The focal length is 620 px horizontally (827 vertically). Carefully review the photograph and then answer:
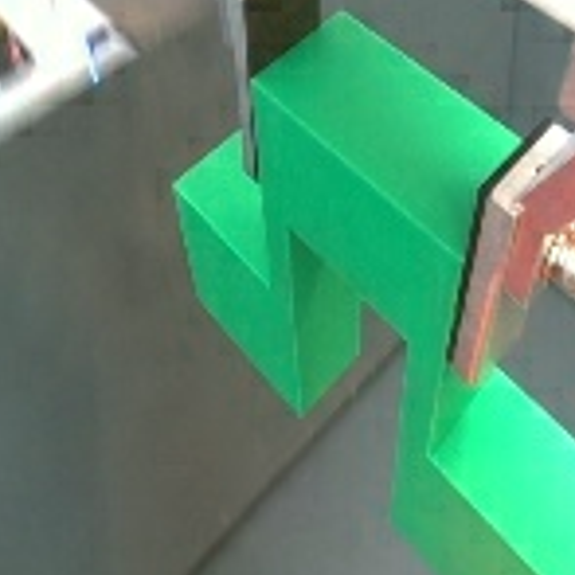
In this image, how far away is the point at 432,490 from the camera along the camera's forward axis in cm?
17.6

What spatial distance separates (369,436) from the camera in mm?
412

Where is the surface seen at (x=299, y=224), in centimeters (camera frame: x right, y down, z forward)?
(0.3, -1.3, 16.8)

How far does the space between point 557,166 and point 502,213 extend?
0.011m

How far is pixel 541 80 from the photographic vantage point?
484mm

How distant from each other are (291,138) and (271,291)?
0.191 ft

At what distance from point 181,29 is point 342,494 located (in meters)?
0.229

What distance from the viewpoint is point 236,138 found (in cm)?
24.6

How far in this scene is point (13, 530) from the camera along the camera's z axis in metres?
0.308

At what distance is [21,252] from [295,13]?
0.205 metres

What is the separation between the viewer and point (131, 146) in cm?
33.8

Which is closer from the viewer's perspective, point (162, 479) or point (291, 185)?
point (291, 185)

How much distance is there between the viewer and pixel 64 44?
449mm

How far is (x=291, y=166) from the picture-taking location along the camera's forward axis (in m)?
0.159

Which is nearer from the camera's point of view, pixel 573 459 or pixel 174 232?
pixel 573 459

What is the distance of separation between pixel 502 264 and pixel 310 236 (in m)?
0.063

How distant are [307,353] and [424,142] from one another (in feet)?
0.292

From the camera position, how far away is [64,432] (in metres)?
0.322

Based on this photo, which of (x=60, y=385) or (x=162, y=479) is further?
(x=162, y=479)

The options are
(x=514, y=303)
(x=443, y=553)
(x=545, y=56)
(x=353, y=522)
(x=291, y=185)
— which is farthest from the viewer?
(x=545, y=56)

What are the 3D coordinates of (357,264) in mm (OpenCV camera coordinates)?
(18, -4, 152)

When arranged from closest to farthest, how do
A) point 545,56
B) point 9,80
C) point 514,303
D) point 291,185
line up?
point 514,303 < point 291,185 < point 9,80 < point 545,56

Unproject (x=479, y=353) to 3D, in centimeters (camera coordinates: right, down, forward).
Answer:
(4.2, 1.1, 13.1)
